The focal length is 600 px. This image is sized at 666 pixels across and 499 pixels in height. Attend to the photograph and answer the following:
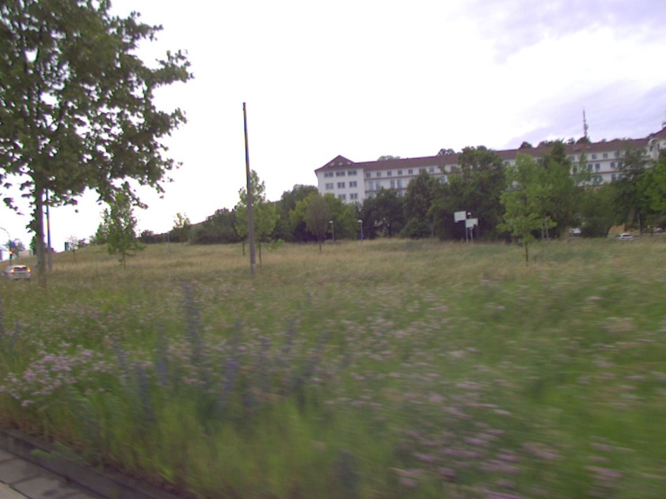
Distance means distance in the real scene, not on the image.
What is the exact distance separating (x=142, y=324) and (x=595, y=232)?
69.9 meters

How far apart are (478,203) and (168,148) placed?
5654 cm

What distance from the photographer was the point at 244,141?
36.9m

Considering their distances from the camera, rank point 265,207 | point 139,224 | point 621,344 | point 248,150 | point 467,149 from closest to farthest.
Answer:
point 621,344 → point 248,150 → point 265,207 → point 139,224 → point 467,149

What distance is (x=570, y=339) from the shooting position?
4.57 m

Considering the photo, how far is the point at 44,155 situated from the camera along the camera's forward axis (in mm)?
12195

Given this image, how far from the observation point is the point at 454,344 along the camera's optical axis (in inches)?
210

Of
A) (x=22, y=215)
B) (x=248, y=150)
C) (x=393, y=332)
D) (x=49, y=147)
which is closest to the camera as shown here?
(x=393, y=332)

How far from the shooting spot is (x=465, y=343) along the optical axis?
5189mm

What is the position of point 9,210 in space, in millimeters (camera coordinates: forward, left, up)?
(14029, 7534, 865)

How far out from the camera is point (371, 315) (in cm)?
680

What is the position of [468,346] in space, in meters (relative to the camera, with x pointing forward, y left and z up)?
(5.67, -1.28, -0.89)

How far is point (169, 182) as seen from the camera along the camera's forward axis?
1688 centimetres

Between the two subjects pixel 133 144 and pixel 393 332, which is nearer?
pixel 393 332

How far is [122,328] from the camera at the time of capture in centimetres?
686

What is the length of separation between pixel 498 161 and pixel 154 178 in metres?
60.8

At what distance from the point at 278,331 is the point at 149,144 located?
9.82 m

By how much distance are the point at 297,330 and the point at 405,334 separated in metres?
1.54

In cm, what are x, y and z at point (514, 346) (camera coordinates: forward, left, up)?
(518, -157, -81)

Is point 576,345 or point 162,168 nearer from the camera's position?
point 576,345

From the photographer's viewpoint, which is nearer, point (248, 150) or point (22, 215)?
point (22, 215)

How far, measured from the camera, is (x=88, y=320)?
6760 millimetres

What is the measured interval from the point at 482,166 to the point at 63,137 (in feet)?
203
